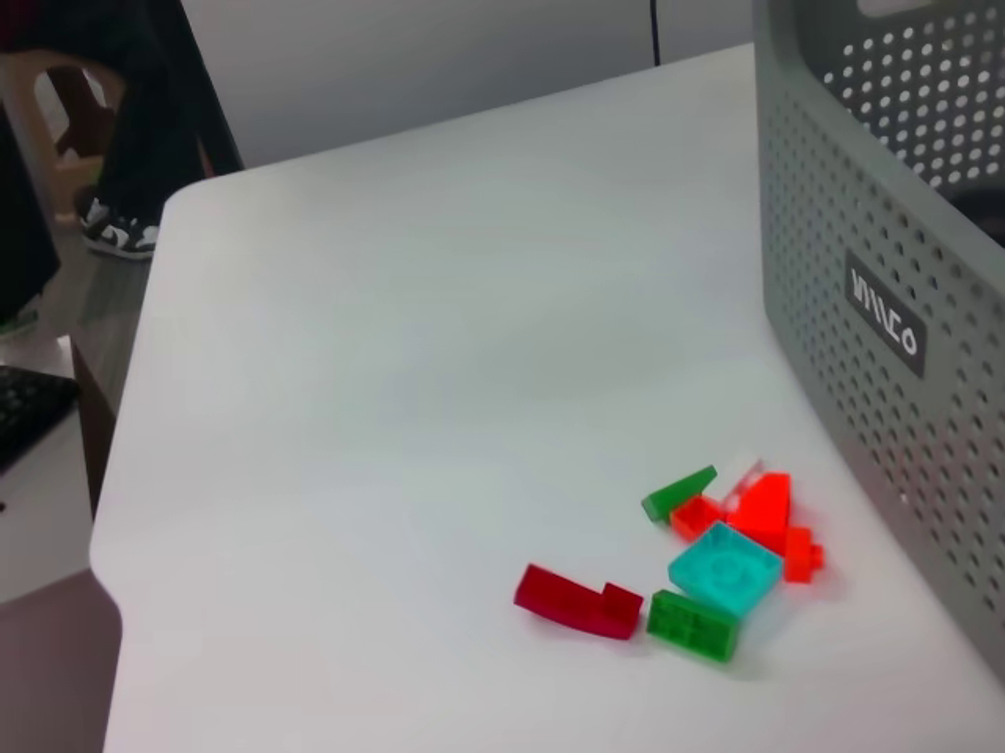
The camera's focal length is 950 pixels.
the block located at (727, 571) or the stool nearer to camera The block.
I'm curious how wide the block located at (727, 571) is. Approx. 0.03 meters.
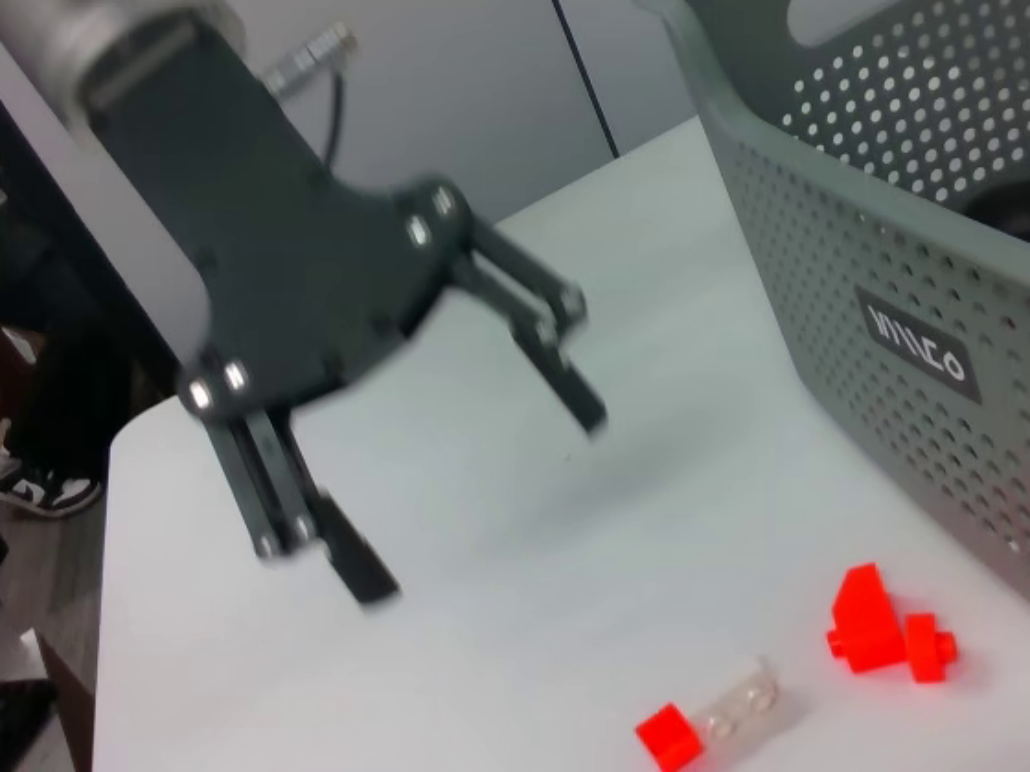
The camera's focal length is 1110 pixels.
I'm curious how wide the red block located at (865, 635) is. Approx. 0.02 meters.
